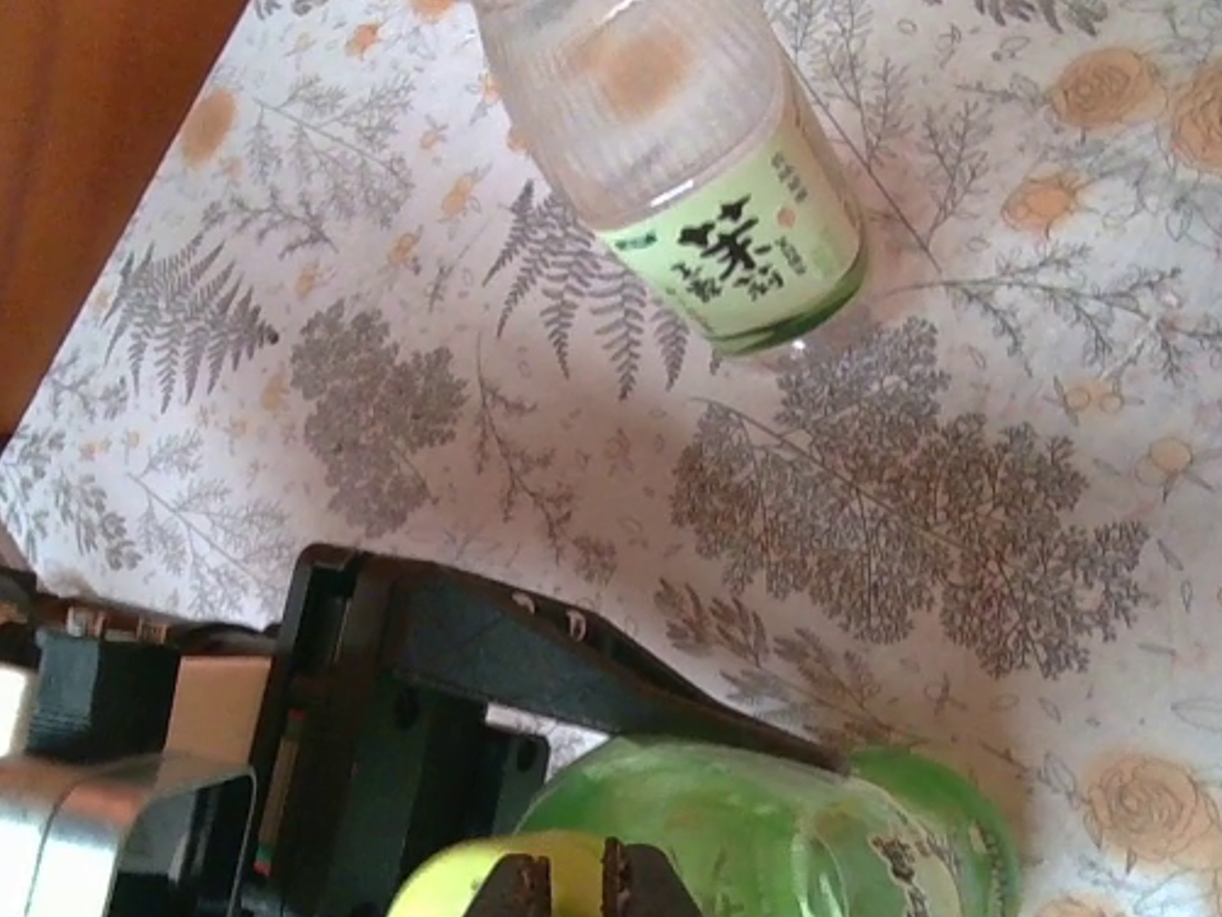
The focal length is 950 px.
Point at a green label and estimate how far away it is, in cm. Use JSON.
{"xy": [759, 242], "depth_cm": 25.2}
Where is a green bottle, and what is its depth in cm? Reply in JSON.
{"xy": [857, 893], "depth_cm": 12.8}
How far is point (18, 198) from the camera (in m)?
0.59
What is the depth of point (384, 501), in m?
0.42
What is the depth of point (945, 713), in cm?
28.7
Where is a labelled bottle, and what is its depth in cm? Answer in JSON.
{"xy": [657, 101], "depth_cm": 20.8}
